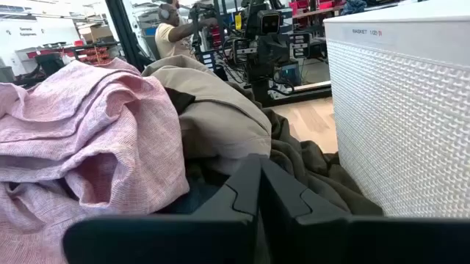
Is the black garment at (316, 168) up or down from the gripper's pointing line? down
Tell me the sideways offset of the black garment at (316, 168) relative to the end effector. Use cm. 10.8 to the right
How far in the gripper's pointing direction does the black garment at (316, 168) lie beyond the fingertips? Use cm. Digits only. 20.7
